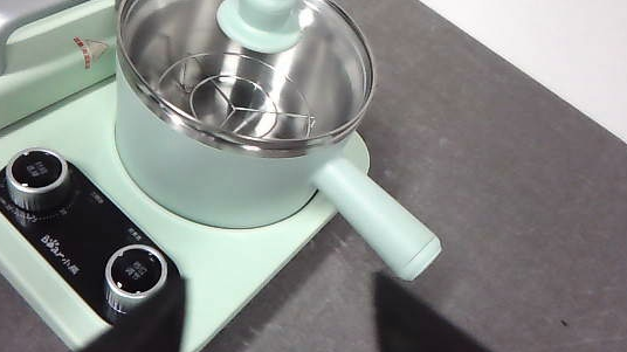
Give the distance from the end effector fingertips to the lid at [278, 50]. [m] roughly 0.194 m
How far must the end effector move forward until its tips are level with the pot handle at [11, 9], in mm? roughly 212 mm
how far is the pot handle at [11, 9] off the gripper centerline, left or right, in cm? left by 15.4 cm
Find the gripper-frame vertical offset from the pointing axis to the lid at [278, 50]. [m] up by 0.026 m
